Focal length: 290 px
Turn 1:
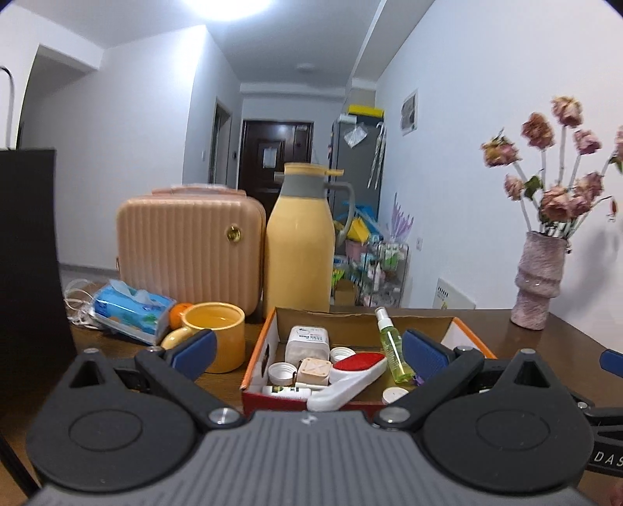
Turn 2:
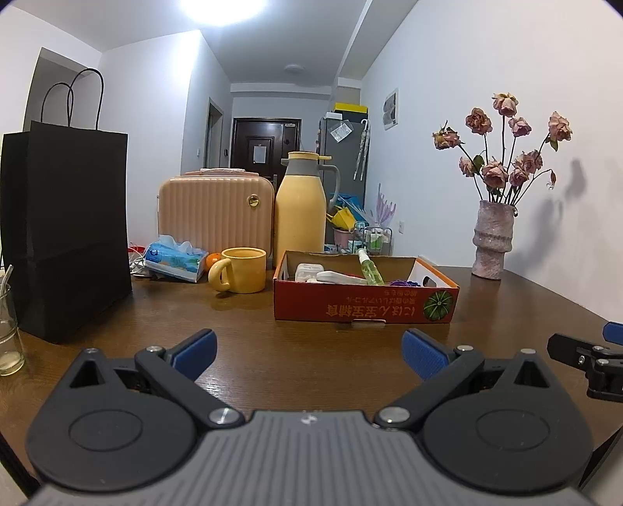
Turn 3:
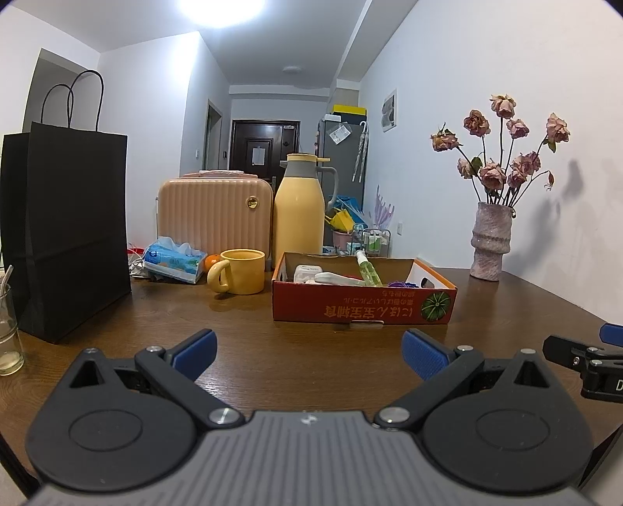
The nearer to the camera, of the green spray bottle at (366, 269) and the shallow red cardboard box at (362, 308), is the shallow red cardboard box.
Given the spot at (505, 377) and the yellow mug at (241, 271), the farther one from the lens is the yellow mug at (241, 271).
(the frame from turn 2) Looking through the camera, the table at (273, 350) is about 0.39 metres away.
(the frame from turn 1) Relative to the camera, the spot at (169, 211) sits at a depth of 0.49 metres.
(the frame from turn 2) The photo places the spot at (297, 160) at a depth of 0.72 metres.
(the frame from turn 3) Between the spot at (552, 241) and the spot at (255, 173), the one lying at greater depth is the spot at (255, 173).
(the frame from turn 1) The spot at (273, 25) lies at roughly 2.29 metres from the camera.
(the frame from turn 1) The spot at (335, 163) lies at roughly 2.97 metres from the camera.
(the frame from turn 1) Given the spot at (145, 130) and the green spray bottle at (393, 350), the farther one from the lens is the spot at (145, 130).
